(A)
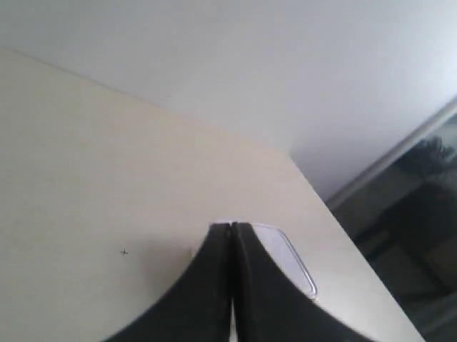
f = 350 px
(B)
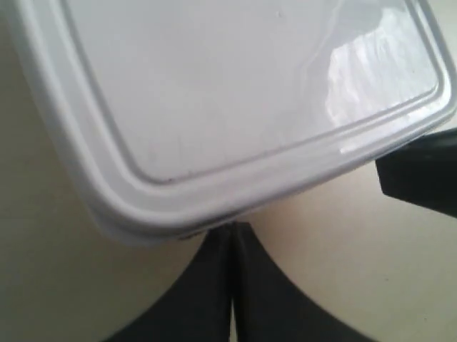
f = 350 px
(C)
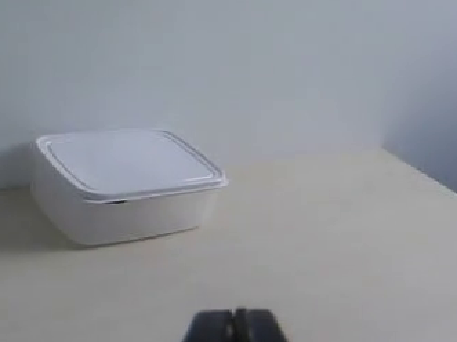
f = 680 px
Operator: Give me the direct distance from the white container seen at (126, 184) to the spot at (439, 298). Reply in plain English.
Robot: 0.360 m
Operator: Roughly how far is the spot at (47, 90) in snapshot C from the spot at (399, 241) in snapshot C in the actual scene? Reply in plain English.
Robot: About 0.452 m.
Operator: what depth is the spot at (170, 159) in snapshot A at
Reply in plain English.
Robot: I'd say 0.659 m.
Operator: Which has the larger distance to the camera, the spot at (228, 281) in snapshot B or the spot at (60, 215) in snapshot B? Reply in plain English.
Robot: The spot at (60, 215) in snapshot B is more distant.
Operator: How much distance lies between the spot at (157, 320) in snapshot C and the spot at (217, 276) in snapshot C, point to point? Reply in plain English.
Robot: Around 0.100 m.
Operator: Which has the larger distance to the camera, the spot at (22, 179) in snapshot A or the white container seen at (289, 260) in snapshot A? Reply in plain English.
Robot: The white container seen at (289, 260) in snapshot A is further away.
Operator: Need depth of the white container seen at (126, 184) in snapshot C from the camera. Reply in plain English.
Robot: Roughly 0.665 m from the viewpoint.
